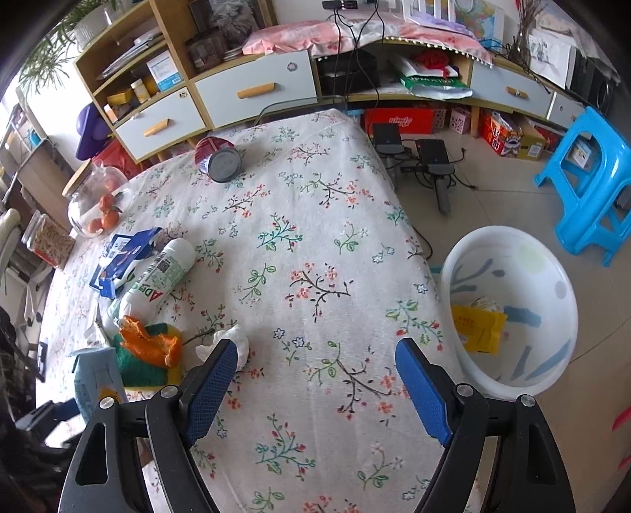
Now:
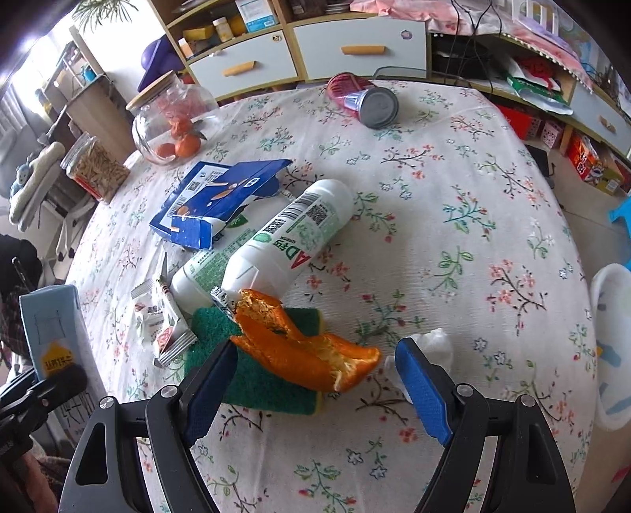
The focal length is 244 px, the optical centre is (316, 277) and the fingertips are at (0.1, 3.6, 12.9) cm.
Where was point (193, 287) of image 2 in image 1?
[112, 321]
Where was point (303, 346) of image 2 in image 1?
[150, 342]
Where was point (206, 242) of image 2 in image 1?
[114, 294]
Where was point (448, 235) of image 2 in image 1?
[259, 256]
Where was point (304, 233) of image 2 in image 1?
[155, 279]
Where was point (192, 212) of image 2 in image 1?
[107, 275]
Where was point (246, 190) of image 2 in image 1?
[132, 256]
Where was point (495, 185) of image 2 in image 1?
[312, 201]
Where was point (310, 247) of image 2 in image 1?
[161, 287]
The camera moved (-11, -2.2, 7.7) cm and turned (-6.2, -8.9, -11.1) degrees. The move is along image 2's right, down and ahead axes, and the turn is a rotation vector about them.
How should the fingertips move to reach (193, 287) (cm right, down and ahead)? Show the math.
Same point in image 1: (112, 321)
Lens distortion: large, but it mostly cancels out here
Without the rotation = (112, 321) rotated by (6.2, 8.9, 11.1) degrees = (168, 259)
Shift in y = 259 - 287 = -28 px
Pixels from centre = 259 - 277 = -18 px
Depth = (focal length · move down - pixels from centre · move ahead) / shift = (244 · (-2.2) - (-18) · 7.7) / (-28) = (-536.8 - (-138.6)) / (-28) = -398.2 / (-28) = 14.2 cm
Right of the camera ≈ -7.9 cm
Down from the camera ≈ 0.6 cm
From the fingertips = (right, down, depth) - fingertips = (-7.9, 0.6, 14.2) - (0.1, 3.6, 12.9) = (-8.0, -3.0, 1.3) cm
Would closing now pinch that exact spot? no
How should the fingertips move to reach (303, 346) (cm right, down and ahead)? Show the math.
Same point in image 1: (150, 342)
Lens distortion: too large to triangulate
Estimated depth ≈ 10.6 cm
Right of the camera = (x - centre x) · depth / focal length = (303 - 316) · 10.6 / 244 = -0.6 cm
Down from the camera = (y - centre y) · depth / focal length = (346 - 277) · 10.6 / 244 = 3.0 cm
From the fingertips = (right, down, depth) - fingertips = (-0.6, 3.0, 10.6) - (0.1, 3.6, 12.9) = (-0.7, -0.6, -2.3) cm
Would closing now pinch that exact spot? maybe
